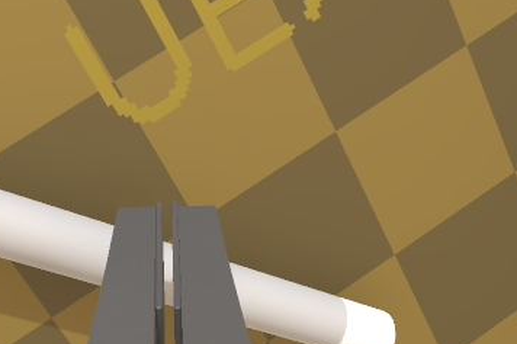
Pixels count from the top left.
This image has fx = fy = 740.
(1) Is the gripper pointing at the surface at (462, 156) tightly enough, meaning within 2 cm?
Solution: no
(2) Relative to the TCP, is the pen off to the right?
Solution: no
(3) Is 2 cm more than the distance from the fingertips to the surface at (336, 189)?
Solution: no
